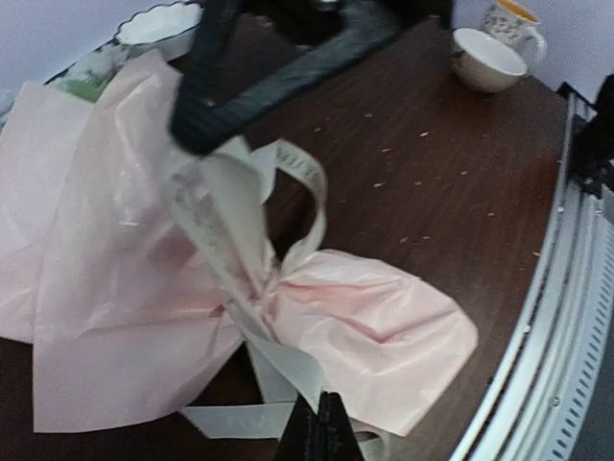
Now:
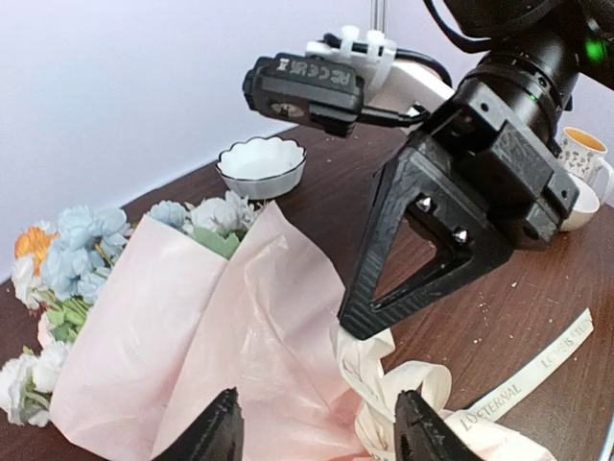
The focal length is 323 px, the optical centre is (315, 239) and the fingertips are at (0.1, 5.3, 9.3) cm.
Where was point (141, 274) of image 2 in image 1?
[21, 137]
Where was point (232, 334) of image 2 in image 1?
[104, 178]
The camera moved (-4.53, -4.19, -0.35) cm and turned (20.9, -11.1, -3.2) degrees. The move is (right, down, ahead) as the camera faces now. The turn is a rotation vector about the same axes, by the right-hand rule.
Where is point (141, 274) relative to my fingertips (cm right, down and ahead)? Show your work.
Match in image 1: (21, 137)
Lens distortion: too large to triangulate
Estimated depth ≈ 22.0 cm
Right of the camera ≈ -13.2 cm
Down from the camera ≈ 2.6 cm
From the fingertips = (right, down, depth) - fingertips = (-13.2, 2.6, 22.0) - (0.1, 5.3, 9.3) = (-13.3, -2.7, 12.7) cm
Would closing now pinch that exact spot? no
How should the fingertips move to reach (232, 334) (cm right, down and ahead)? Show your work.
Match in image 1: (104, 178)
Lens distortion: too large to triangulate
Estimated depth ≈ 21.4 cm
Right of the camera ≈ -5.8 cm
Down from the camera ≈ 6.6 cm
From the fingertips = (right, down, depth) - fingertips = (-5.8, 6.6, 21.4) - (0.1, 5.3, 9.3) = (-5.9, 1.3, 12.1) cm
Would closing now pinch that exact spot? no
